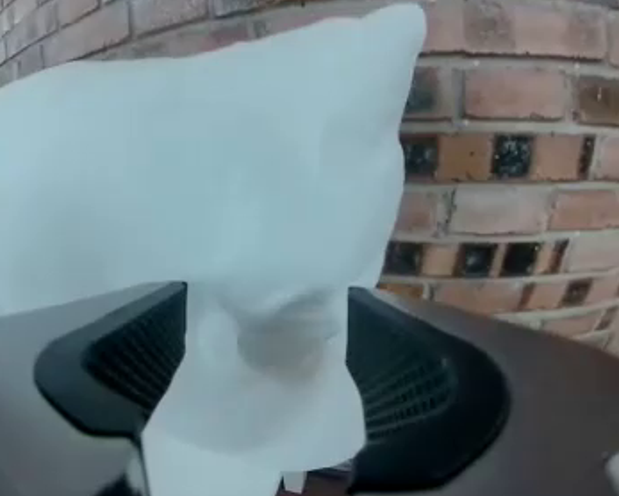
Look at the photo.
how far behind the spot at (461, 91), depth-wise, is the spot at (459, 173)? 4.5 centimeters
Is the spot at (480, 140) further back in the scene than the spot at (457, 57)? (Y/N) Y
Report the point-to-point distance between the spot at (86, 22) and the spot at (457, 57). 47.4 centimeters
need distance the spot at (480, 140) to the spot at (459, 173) 3.9 centimeters
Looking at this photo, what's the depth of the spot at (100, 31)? 21.2 centimeters
